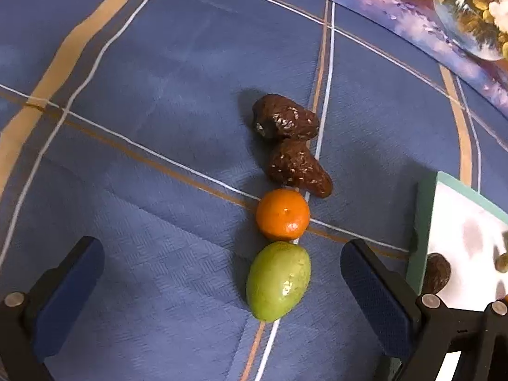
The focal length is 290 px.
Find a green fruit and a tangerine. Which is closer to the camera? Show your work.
Green fruit: at (278, 281), depth: about 14.9 cm
Tangerine: at (283, 215), depth: about 17.1 cm
Comparison: 14.9 < 17.1
Answer: green fruit
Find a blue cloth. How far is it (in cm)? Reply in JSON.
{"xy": [123, 107], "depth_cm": 21.2}
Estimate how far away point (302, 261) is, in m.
0.155
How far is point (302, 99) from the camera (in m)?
0.240
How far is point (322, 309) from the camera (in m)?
0.173
